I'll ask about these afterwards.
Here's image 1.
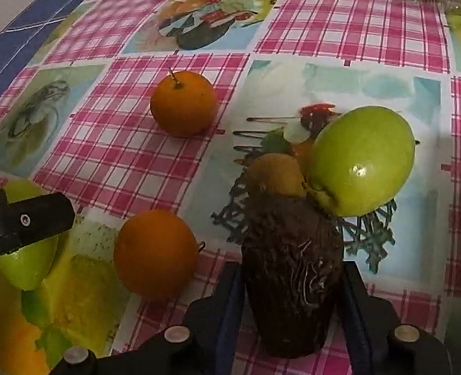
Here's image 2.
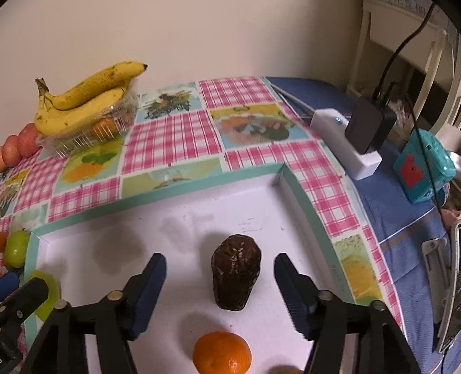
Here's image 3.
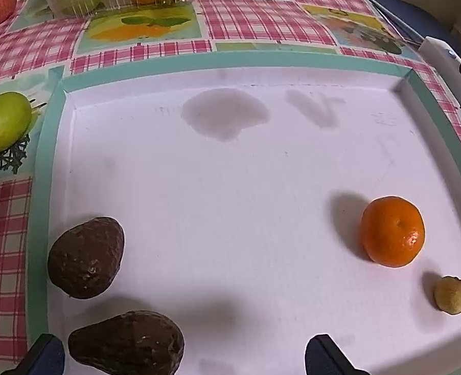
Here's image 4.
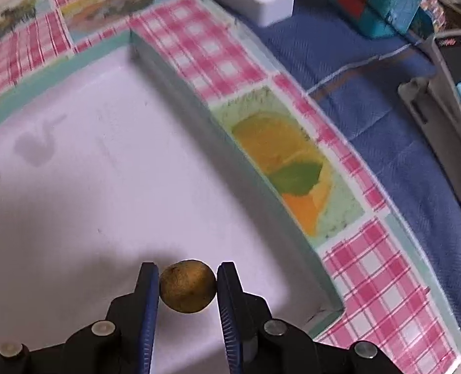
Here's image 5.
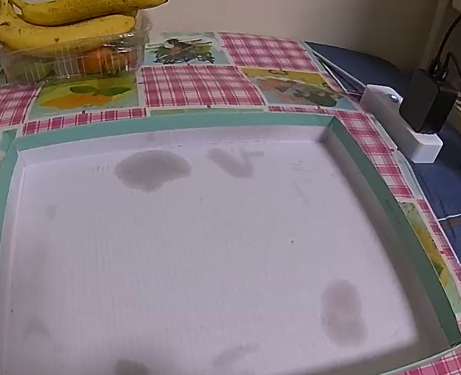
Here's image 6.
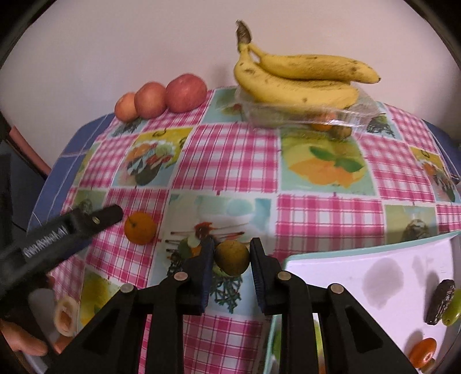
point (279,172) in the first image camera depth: 0.129 meters
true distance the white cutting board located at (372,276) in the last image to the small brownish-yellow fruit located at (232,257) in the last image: 0.137 meters
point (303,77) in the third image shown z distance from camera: 0.234 meters
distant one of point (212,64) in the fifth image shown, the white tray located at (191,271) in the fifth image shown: point (212,64) in the fifth image shown
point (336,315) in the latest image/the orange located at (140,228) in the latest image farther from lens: the orange located at (140,228) in the latest image
